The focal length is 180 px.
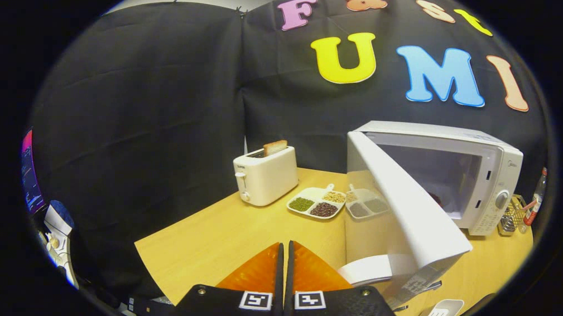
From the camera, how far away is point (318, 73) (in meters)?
0.766

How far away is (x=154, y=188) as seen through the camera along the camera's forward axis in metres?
0.650

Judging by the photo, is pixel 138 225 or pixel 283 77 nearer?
pixel 138 225

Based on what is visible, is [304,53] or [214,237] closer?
[214,237]

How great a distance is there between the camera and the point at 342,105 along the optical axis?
2.466 feet

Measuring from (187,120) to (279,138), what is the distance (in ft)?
1.544

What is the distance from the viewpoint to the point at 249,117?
988 millimetres

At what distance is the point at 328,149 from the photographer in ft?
2.713

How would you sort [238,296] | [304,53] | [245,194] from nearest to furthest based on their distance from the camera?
[238,296]
[245,194]
[304,53]

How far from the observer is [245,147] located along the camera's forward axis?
3.387 ft

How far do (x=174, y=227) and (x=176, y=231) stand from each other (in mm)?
29

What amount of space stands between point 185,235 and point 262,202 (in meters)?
0.256

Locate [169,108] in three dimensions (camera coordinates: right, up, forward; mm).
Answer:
(-494, 261, 672)

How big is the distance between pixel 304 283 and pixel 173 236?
48.6 cm

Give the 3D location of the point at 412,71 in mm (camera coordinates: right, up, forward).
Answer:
(517, 425, 517)

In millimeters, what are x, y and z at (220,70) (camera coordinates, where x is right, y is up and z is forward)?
(-324, 532, 821)

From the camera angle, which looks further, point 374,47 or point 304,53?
point 304,53

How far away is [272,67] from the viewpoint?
2.812ft

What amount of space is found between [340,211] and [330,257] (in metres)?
0.188

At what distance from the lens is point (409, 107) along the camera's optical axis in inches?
22.88

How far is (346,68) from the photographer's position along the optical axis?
694 millimetres

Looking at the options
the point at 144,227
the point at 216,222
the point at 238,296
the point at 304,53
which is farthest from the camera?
the point at 304,53

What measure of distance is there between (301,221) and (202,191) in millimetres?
587
